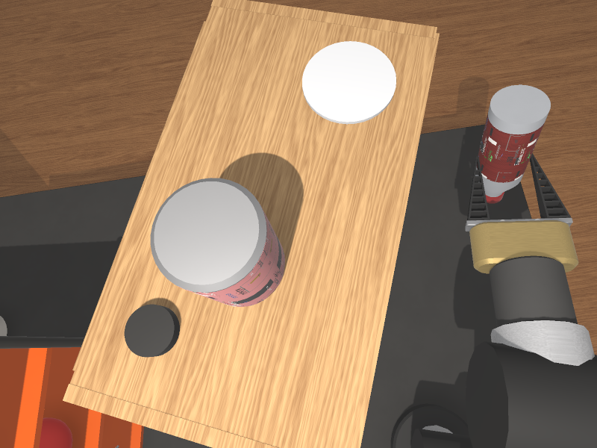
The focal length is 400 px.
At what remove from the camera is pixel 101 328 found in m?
0.35

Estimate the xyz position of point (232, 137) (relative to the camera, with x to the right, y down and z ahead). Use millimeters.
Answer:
(-64, -83, 390)

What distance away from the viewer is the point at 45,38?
82.42 inches

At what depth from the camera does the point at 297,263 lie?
0.35m

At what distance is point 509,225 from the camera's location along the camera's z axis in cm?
43.1

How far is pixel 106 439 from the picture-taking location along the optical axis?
0.73m

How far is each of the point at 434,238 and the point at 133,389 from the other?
0.63m

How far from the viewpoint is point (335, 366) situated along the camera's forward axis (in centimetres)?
32.4

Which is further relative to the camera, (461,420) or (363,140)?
(461,420)

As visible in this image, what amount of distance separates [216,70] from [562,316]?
0.40 metres

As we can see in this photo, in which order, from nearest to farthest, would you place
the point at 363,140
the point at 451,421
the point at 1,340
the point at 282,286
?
the point at 282,286 → the point at 363,140 → the point at 1,340 → the point at 451,421

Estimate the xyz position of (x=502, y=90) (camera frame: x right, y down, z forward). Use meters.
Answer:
(0.221, -0.144, 0.437)

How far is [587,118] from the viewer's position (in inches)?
68.07

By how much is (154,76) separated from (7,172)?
2.691ft

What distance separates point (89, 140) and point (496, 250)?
6.382ft

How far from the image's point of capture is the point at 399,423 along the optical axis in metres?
0.69

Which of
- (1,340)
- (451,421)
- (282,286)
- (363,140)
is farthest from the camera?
(451,421)

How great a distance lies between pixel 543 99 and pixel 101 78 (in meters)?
2.08

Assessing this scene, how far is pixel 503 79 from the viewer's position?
1.81 m

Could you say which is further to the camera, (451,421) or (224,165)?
(451,421)

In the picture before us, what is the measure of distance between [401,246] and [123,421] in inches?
24.34

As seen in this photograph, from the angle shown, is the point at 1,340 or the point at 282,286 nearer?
the point at 282,286

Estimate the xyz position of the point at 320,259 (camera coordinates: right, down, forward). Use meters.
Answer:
(0.019, 0.031, 0.349)
